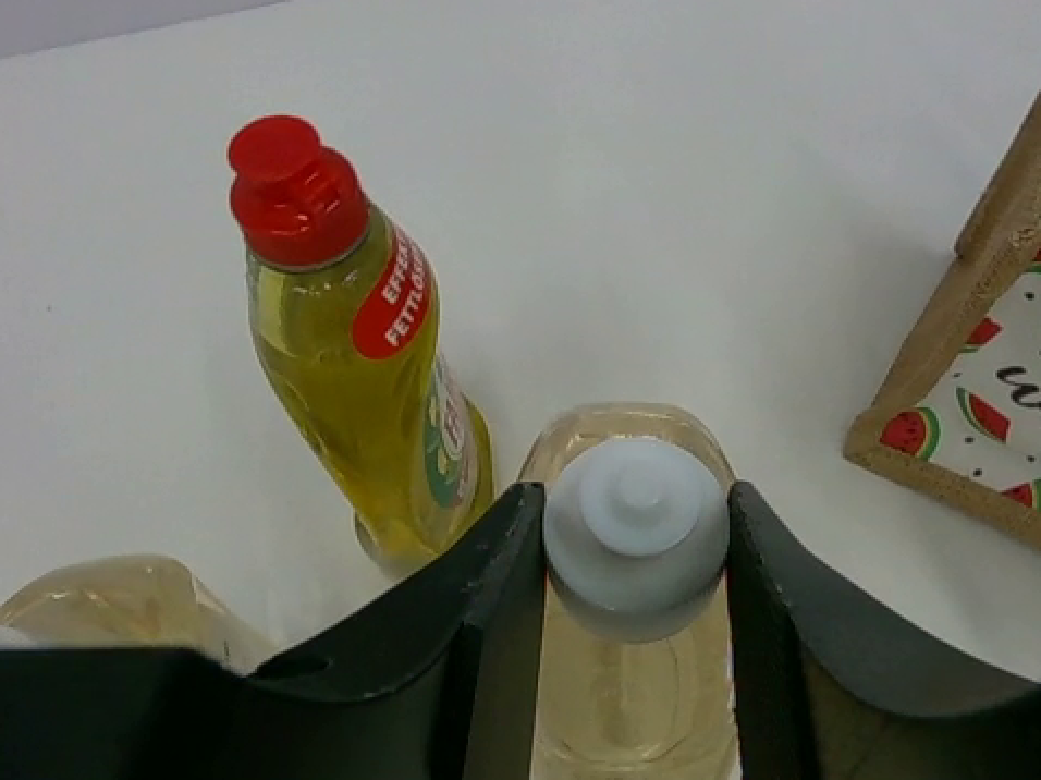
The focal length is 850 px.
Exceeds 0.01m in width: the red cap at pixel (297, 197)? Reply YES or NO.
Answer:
YES
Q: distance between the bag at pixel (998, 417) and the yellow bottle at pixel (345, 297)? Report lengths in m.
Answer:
0.229
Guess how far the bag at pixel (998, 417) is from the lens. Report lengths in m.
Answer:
0.308
